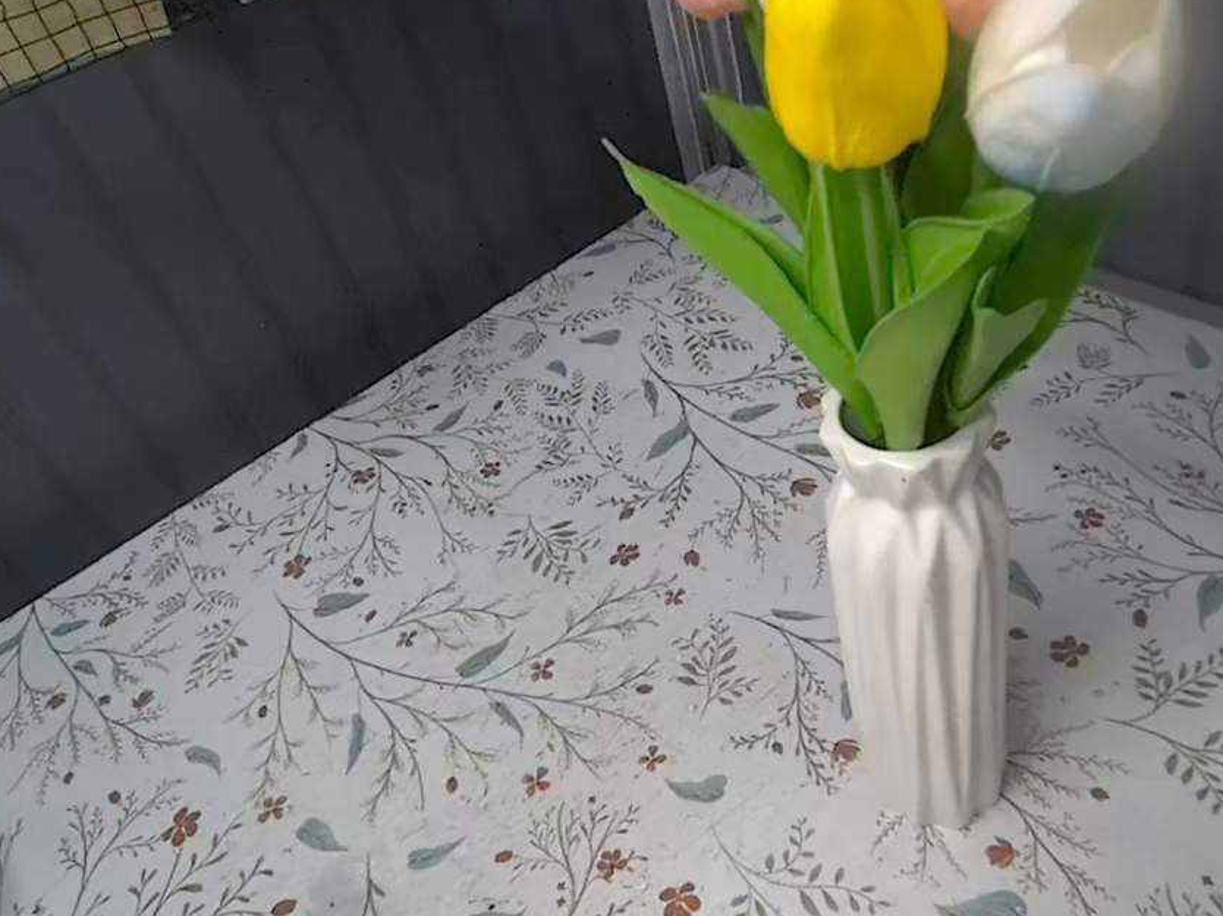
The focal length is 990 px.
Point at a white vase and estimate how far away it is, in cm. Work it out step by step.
Location: (923, 537)
Edge pixels: (836, 613), (1005, 604)
Size in pixels = sqrt((1005 - 836)^2 + (613 - 604)^2) = 169 px
Physical size ≈ 5.5 cm
Distance = focal length * physical size / size in pixels = 990 * 5.5 / 169 = 32.2 cm
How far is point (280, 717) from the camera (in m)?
0.515
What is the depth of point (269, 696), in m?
0.526
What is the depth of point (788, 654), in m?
0.478
